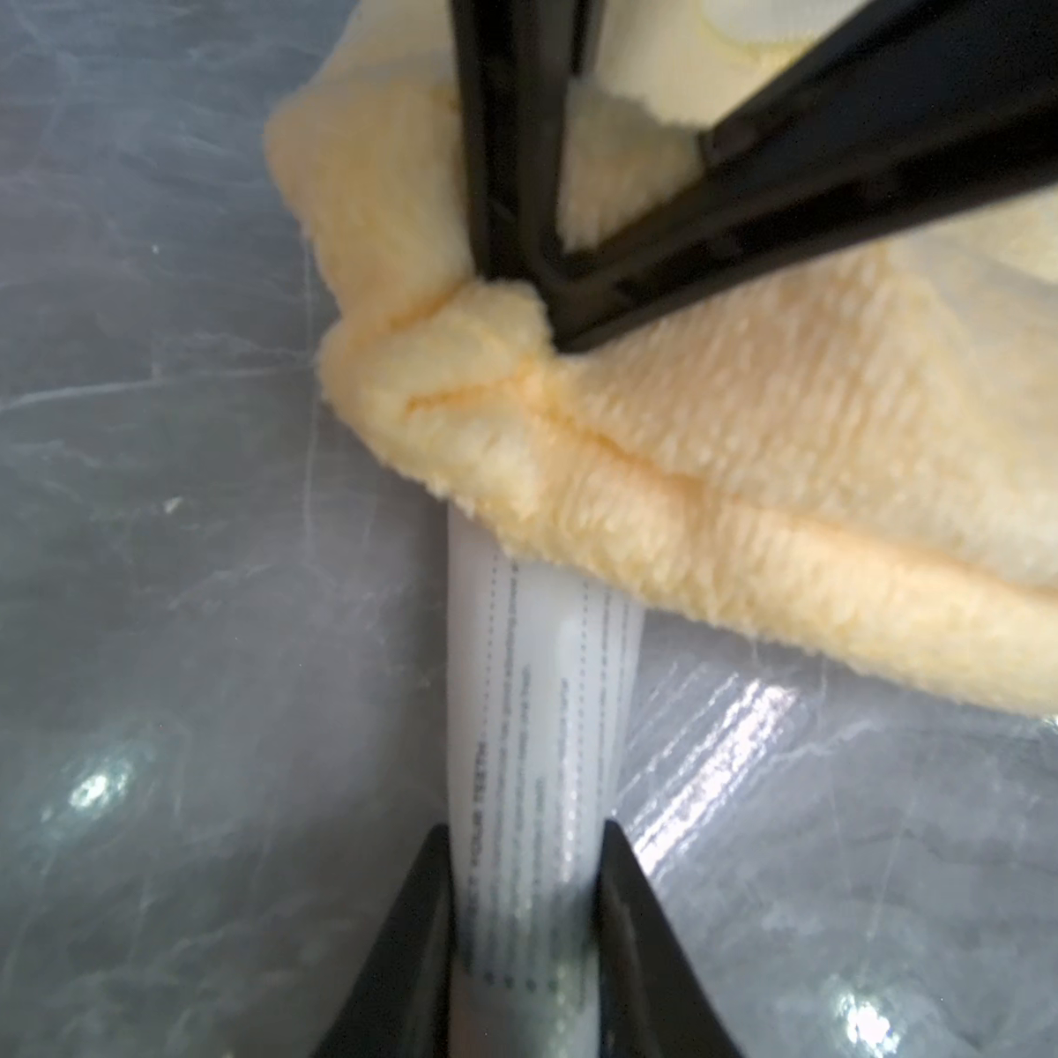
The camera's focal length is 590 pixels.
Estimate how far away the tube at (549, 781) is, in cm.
8.6
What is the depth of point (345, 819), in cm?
10.1
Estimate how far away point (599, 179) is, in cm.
6.5
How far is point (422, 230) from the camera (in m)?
0.072
